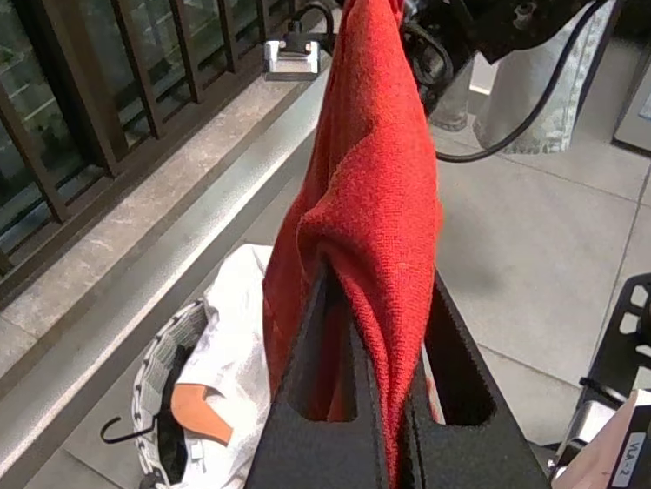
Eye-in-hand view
**Question:** how far the spot at pixel (185, 1) from the white T-shirt at pixel (235, 376)
[m]
**Answer:** Around 0.72 metres.

**Question:** For this image, determine the depth of the white T-shirt at pixel (235, 376). [m]
**Answer:** About 0.80 metres from the camera.

**Question:** How far is the spot at pixel (510, 285) from the spot at pixel (594, 130) (m)?
**Answer:** About 0.65 metres apart.

**Question:** Which one is deeper in the image, the spot at pixel (122, 399) or the spot at pixel (548, 211)?
**Answer:** The spot at pixel (548, 211), by depth.

**Question:** What's the depth to the spot at pixel (510, 285) (m)?
**Answer:** Roughly 1.30 metres from the viewpoint.

**Question:** Does the gap between the lens and the spot at pixel (464, 250) exceed 2 metres? Return a boolean.
**Answer:** false

**Question:** Depth reading at the spot at pixel (594, 130) (m)?
**Answer:** I'd estimate 1.65 metres.

